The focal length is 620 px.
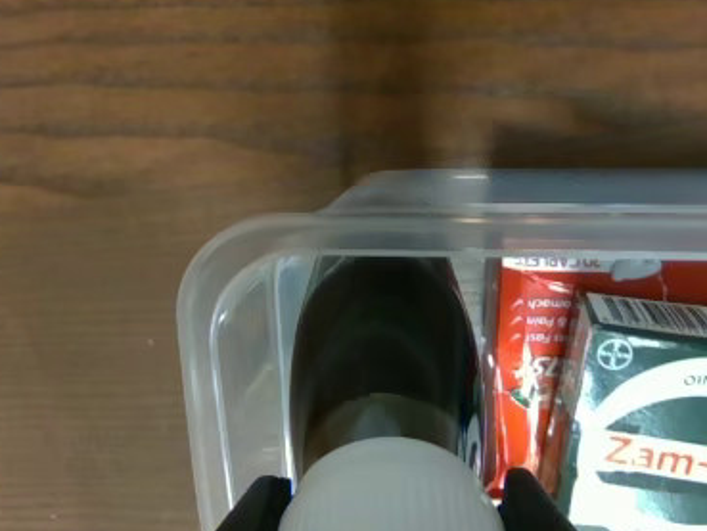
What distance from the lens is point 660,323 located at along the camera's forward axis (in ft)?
0.465

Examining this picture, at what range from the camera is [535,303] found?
163 millimetres

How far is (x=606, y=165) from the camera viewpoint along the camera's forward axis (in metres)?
0.185

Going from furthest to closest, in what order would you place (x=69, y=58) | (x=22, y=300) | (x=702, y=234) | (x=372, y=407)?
(x=22, y=300)
(x=69, y=58)
(x=702, y=234)
(x=372, y=407)

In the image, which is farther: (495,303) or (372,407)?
(495,303)

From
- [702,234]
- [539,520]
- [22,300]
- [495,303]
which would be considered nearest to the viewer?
[539,520]

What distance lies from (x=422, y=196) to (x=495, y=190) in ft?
0.072

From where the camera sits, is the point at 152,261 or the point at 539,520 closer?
the point at 539,520

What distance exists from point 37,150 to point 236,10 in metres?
0.084

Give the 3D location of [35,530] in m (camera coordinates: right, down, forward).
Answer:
(-0.137, 0.114, 0.268)

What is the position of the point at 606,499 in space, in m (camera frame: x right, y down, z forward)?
(0.062, 0.058, 0.148)

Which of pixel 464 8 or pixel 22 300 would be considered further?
pixel 22 300

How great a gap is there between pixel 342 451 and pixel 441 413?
0.073 feet

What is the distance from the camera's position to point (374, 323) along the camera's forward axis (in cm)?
11.2

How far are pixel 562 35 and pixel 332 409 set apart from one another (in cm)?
13.3

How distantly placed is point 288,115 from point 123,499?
0.171 m

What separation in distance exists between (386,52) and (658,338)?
110mm

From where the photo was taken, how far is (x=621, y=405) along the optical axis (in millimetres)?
141

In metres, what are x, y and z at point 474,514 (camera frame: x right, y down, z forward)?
(0.015, 0.030, 0.074)

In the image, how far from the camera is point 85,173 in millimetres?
213

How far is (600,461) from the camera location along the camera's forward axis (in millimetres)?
146

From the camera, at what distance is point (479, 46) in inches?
7.11

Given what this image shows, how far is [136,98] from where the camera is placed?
20.2 centimetres
